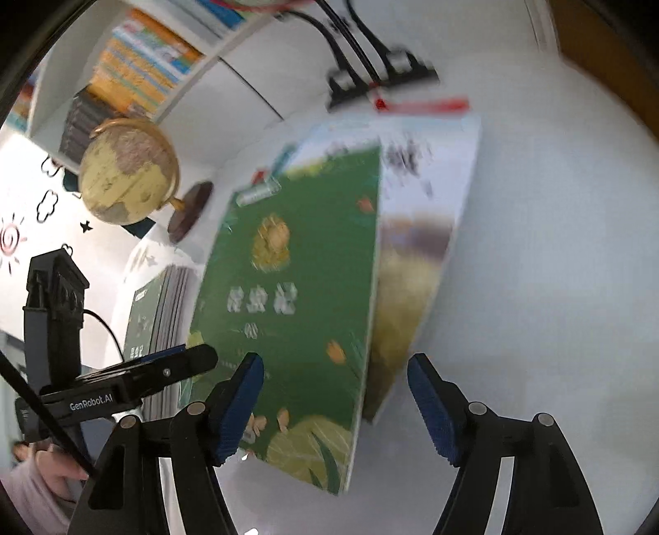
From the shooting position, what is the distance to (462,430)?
6.2cm

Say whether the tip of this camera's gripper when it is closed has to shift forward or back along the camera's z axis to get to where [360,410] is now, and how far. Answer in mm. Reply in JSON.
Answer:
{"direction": "back", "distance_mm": 23}

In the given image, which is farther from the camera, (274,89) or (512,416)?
(274,89)

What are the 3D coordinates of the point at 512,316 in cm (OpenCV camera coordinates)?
(9.5, 1.3, 11.0)

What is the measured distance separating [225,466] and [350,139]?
304mm

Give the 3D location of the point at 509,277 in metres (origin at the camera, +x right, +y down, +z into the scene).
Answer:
(0.098, -0.008, 0.117)

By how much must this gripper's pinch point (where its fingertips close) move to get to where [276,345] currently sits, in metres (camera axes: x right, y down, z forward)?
(-0.034, -0.005, 0.013)

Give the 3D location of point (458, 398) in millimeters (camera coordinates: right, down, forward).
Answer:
(43, 37, 74)

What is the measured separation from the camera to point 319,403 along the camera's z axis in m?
0.116

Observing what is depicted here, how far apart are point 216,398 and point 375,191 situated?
140mm

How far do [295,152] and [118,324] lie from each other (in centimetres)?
69.7

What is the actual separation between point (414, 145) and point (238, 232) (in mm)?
159

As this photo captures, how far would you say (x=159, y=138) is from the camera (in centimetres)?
26.2

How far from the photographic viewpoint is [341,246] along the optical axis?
144 millimetres

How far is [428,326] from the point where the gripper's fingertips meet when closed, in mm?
54

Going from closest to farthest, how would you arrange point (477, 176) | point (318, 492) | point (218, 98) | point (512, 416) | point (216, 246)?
point (512, 416)
point (318, 492)
point (477, 176)
point (216, 246)
point (218, 98)

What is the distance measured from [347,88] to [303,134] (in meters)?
0.092

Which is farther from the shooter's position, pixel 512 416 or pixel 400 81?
pixel 400 81

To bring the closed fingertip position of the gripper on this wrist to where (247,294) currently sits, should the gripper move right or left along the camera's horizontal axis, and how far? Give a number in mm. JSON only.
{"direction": "left", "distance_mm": 61}

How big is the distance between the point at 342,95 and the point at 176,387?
0.430m

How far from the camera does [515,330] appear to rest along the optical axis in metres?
0.106

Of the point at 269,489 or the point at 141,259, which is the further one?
the point at 141,259

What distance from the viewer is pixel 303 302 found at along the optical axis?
0.143 m

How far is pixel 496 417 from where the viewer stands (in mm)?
61

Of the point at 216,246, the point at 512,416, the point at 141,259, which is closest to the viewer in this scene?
the point at 512,416

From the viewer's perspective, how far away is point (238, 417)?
3.12 inches

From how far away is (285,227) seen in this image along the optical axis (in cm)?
17.5
